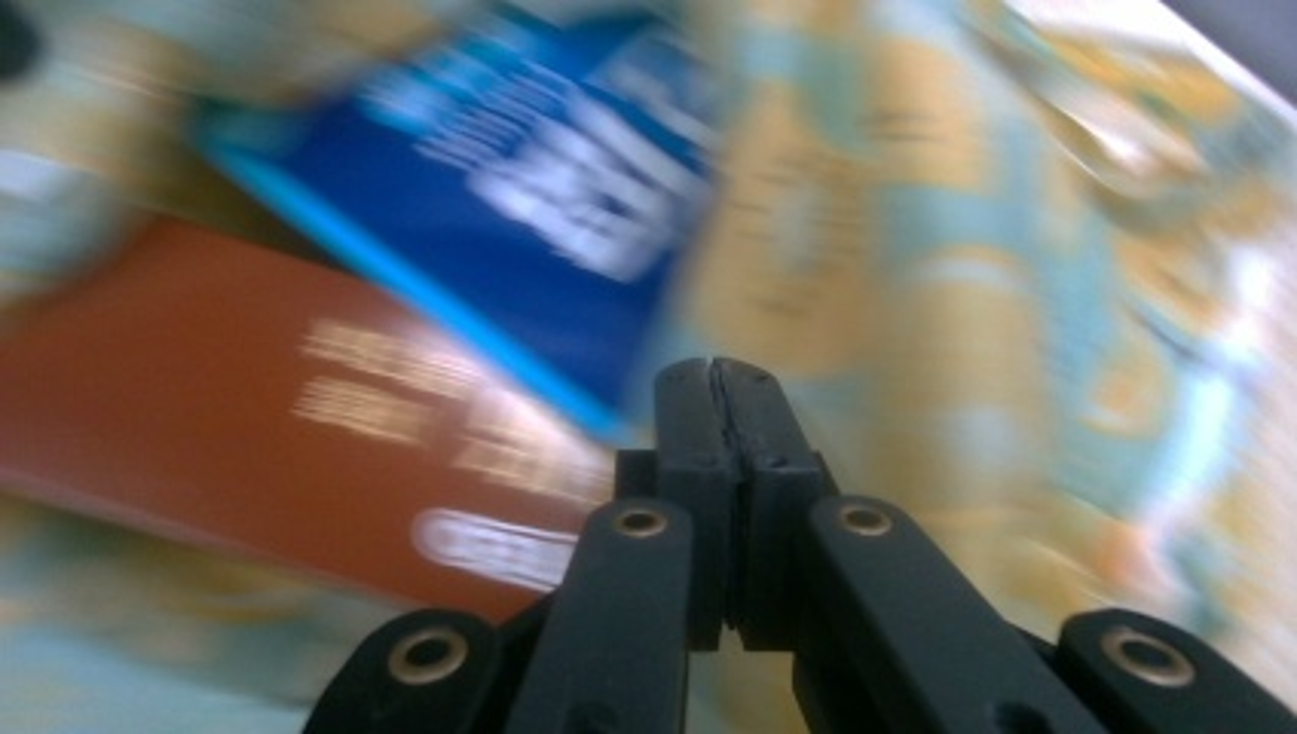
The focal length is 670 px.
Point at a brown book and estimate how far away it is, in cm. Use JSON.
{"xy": [261, 414], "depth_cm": 11.4}
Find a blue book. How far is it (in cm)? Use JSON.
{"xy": [506, 185], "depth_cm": 14.0}
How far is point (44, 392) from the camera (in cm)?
10.9
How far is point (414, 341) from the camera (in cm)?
12.4
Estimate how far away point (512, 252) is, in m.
0.13
